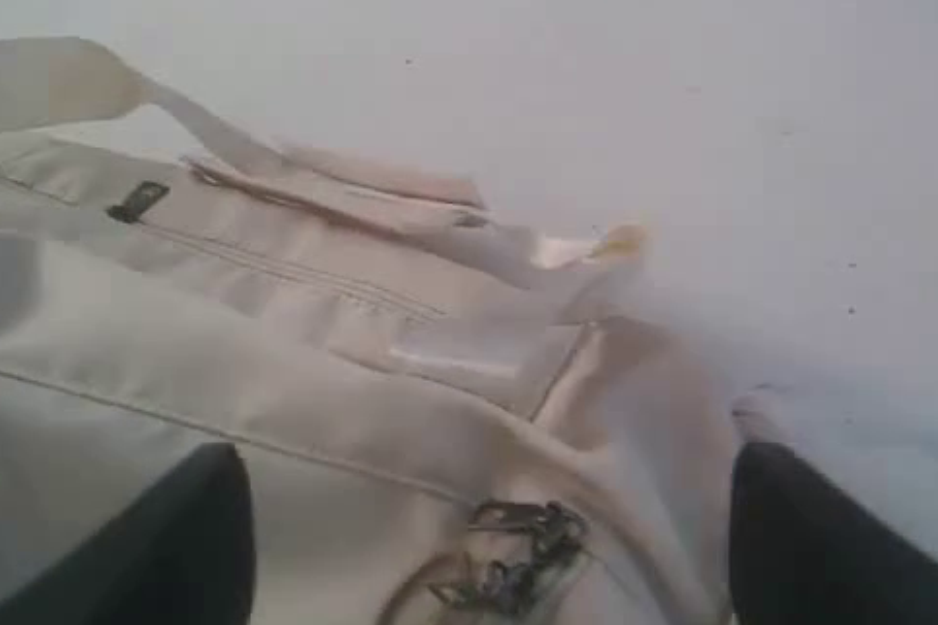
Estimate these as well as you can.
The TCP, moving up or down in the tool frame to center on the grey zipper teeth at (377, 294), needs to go 7 cm down.
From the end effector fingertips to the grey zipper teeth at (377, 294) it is 26 cm.
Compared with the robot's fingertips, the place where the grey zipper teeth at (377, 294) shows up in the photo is higher.
